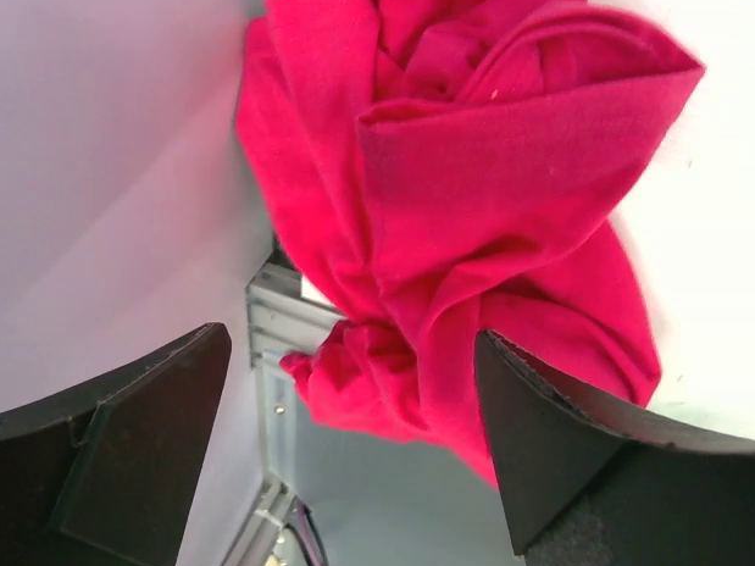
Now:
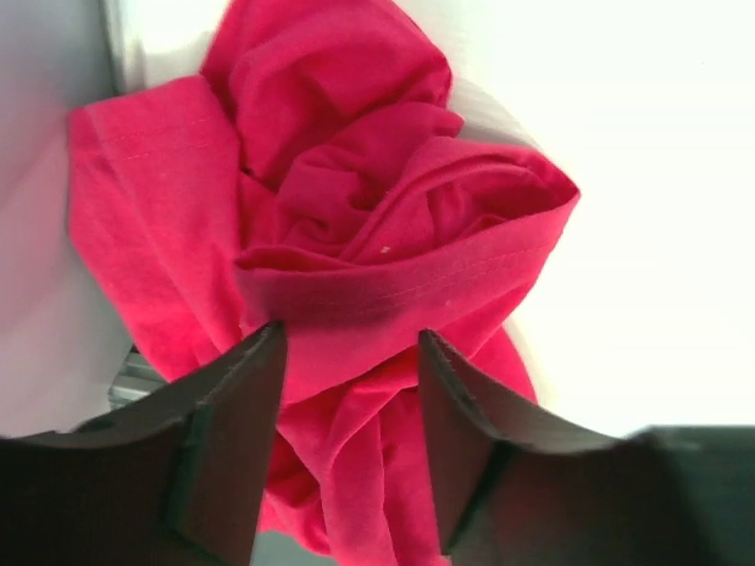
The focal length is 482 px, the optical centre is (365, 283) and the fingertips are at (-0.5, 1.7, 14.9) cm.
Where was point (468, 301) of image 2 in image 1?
[574, 174]
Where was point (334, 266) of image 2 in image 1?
[446, 110]
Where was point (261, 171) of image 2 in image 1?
[396, 50]
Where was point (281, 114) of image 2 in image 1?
out of view
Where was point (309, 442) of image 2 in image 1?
[411, 315]
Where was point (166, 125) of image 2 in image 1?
[323, 7]
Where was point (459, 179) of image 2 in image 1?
[571, 37]
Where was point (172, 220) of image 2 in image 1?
[318, 96]
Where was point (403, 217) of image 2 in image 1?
[513, 66]
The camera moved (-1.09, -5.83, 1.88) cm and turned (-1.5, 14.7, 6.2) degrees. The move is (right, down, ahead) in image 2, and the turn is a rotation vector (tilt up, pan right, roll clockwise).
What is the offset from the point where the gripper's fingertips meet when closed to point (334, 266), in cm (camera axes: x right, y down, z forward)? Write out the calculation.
Match in image 1: (446, 110)
Lens distortion: small
With the camera's turn undone = (446, 110) rotated by (1.5, -14.7, -6.2) degrees = (302, 95)
Parallax in y = 95 - 266 = -171 px
Pixels from centre = 95 - 283 = -188 px
Depth = (focal length * move down - pixels from centre * move ahead) / parallax = (482 * (-5.83) - (-188) * 1.88) / (-171) = (-2810.06 - (-353.44)) / (-171) = -2456.62 / (-171) = 14.4 cm
Right of the camera = (x - centre x) * depth / focal length = (334 - 365) * 14.4 / 482 = -0.9 cm
Down from the camera = (y - centre y) * depth / focal length = (266 - 283) * 14.4 / 482 = -0.5 cm
From the fingertips = (right, down, depth) - fingertips = (-0.9, -0.5, 14.4) - (-0.5, 1.7, 14.9) = (-0.4, -2.2, -0.5) cm
Between the fingers? no
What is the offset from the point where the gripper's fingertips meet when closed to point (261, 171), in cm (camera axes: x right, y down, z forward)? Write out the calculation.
Match in image 1: (396, 50)
Lens distortion: small
With the camera's turn undone = (396, 50) rotated by (1.5, -14.7, -6.2) degrees = (244, 33)
Parallax in y = 33 - 171 = -138 px
Pixels from centre = 33 - 283 = -250 px
Depth = (focal length * move down - pixels from centre * move ahead) / parallax = (482 * (-5.83) - (-250) * 1.88) / (-138) = (-2810.06 - (-470)) / (-138) = -2340.06 / (-138) = 17.0 cm
Right of the camera = (x - centre x) * depth / focal length = (261 - 365) * 17.0 / 482 = -3.7 cm
Down from the camera = (y - centre y) * depth / focal length = (171 - 283) * 17.0 / 482 = -4.0 cm
From the fingertips = (right, down, depth) - fingertips = (-3.7, -4.0, 17.0) - (-0.5, 1.7, 14.9) = (-3.2, -5.7, 2.1) cm
Between the fingers? no
